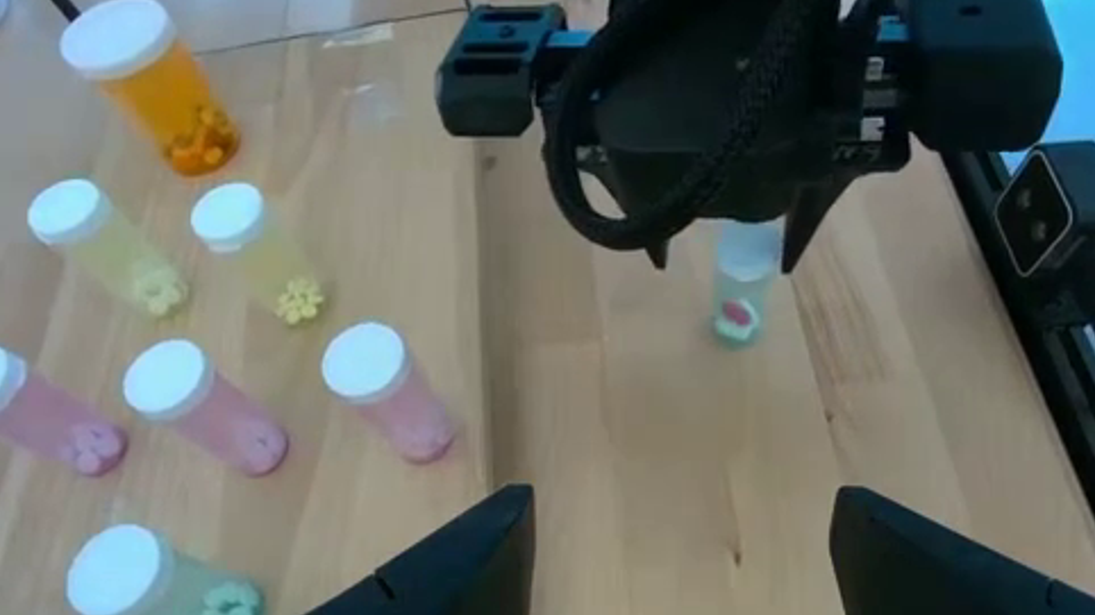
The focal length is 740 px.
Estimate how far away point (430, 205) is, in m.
0.34
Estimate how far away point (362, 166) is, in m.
0.35
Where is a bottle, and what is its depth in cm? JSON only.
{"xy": [76, 223], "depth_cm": 27.0}
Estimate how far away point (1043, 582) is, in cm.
7.5
